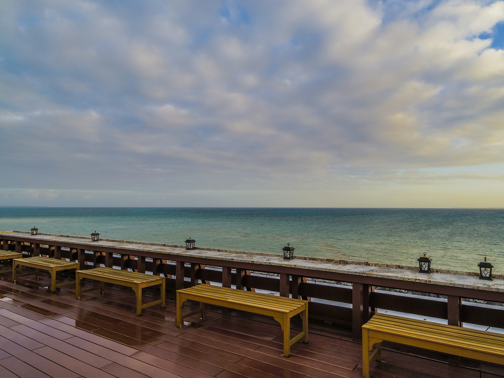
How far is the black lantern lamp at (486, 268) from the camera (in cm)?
258.4
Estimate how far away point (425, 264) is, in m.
2.826
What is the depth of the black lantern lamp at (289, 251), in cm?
365.4
